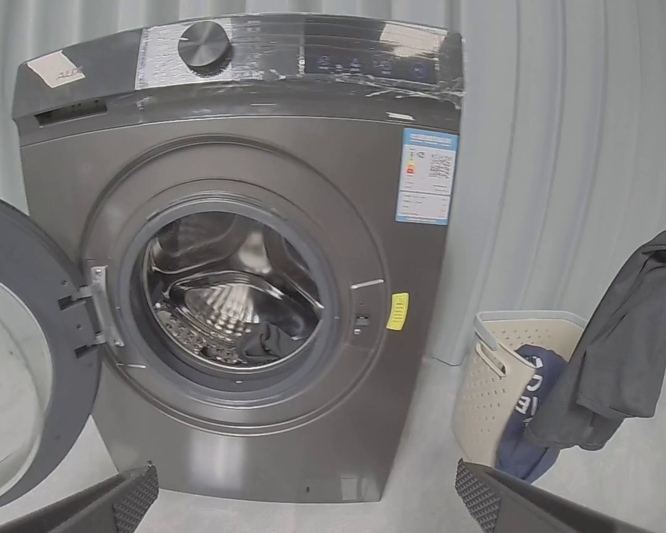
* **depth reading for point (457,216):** 1001mm.
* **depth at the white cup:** White cup not visible.
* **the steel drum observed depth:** 700mm.
